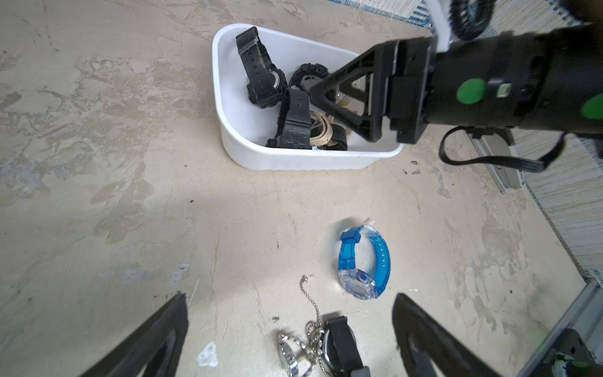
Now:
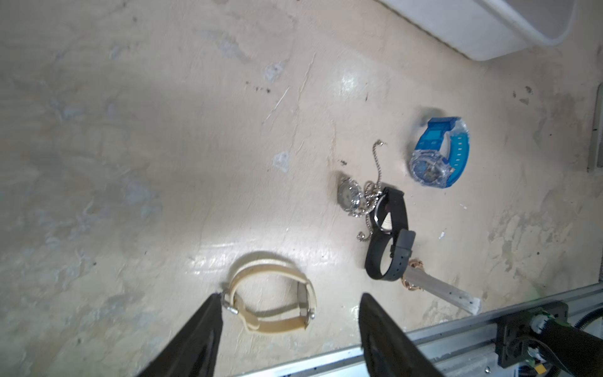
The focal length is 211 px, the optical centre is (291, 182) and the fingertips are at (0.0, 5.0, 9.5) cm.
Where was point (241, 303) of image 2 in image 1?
out of view
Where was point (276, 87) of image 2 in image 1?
[186, 284]
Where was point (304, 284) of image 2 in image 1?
out of view
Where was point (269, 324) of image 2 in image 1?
out of view
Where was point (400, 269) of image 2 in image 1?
out of view
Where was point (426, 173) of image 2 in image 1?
[357, 288]
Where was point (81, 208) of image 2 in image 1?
out of view
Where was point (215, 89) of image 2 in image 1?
[122, 320]
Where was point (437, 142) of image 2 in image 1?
[350, 260]
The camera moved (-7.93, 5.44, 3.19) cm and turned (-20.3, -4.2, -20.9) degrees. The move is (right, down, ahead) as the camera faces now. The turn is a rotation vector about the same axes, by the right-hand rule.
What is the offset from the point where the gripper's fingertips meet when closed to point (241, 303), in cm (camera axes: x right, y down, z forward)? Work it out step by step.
Same point in image 1: out of view, so can't triangulate
Estimated depth ≈ 17.1 cm
Right of the camera ≈ -4.0 cm
Down from the camera ≈ 9.2 cm
Offset = (right, down, depth) − fingertips = (-4.0, 9.2, 17.1) − (0.0, 5.0, 9.5) = (-4.0, 4.2, 7.6) cm
Is that point where the fingertips would close? no
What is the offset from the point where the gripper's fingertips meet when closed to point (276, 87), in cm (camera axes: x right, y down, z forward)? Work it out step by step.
Same point in image 1: (186, 284)
Lens distortion: small
With the camera's turn undone = (186, 284) rotated by (20.3, 4.2, 20.9) degrees = (197, 166)
Shift in x = 197 − 276 = -79 px
Pixels from centre = 197 − 291 = -94 px
Depth = (focal length × move right − pixels from centre × move ahead) ÷ shift = (211 × (-7.93) − (-94) × 3.19) ÷ (-79) = (-1673.23 − (-299.86)) ÷ (-79) = -1373.37 ÷ (-79) = 17.4 cm
Right of the camera ≈ -1.2 cm
Down from the camera ≈ -7.3 cm
Offset = (right, down, depth) − fingertips = (-1.2, -7.3, 17.4) − (0.0, 5.0, 9.5) = (-1.2, -12.3, 7.9) cm
Is that point where the fingertips would close? no
